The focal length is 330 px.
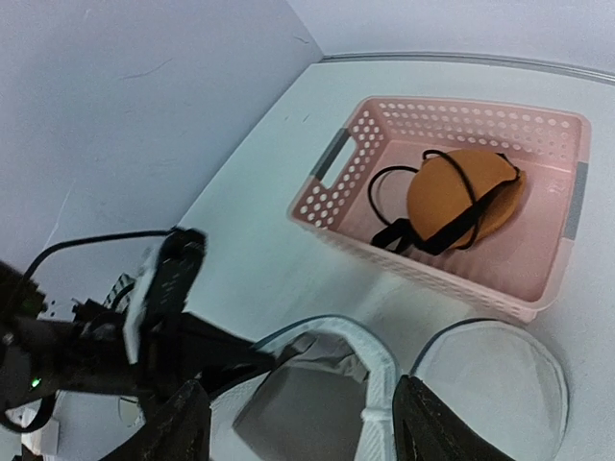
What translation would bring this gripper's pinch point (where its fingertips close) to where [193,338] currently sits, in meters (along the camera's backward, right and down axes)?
(-0.123, -0.077, 0.025)

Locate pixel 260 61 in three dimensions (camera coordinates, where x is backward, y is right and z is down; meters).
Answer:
(-0.717, -0.096, -0.406)

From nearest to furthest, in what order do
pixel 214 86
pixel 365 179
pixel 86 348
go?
1. pixel 86 348
2. pixel 365 179
3. pixel 214 86

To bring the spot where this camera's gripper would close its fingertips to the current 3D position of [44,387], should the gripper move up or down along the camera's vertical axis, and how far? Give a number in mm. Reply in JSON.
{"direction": "down", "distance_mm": 39}

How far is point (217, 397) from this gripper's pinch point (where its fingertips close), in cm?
17.2

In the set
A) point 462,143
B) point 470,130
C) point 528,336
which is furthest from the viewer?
point 462,143

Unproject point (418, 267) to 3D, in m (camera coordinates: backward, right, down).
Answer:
(-0.260, 0.097, 0.030)

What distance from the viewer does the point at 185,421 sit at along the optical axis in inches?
3.04

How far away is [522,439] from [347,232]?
316 mm

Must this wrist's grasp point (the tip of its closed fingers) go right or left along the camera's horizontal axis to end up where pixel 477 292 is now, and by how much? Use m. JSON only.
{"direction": "right", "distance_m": 0.134}

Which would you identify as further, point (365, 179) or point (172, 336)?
point (365, 179)

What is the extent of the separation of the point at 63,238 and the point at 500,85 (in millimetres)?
842

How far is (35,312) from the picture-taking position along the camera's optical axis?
20.1 centimetres

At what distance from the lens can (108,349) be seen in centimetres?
19.5

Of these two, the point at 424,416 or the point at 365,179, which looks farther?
the point at 365,179

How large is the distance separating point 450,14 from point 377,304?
51.1 cm

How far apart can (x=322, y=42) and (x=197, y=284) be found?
661 millimetres

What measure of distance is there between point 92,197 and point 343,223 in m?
0.506

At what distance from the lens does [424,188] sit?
13.13 inches

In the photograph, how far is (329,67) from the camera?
718 millimetres

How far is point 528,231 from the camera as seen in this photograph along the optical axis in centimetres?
29.0

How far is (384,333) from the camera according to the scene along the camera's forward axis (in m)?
0.331

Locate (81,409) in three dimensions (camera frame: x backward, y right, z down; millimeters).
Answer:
(-564, -503, 408)

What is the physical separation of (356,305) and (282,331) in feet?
0.465

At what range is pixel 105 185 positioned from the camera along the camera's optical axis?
591 mm

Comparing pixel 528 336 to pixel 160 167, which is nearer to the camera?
pixel 528 336

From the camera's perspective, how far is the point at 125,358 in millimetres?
197
